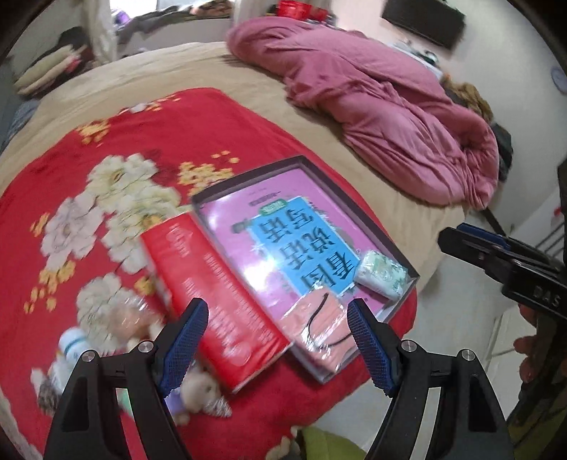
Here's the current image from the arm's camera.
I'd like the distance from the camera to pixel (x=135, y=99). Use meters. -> The depth of pixel (x=135, y=99) is 0.520 m.
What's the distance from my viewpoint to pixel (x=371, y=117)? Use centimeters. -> The camera is separated from pixel (x=371, y=117) by 44.2 cm.
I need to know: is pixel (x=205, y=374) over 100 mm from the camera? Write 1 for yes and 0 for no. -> 1
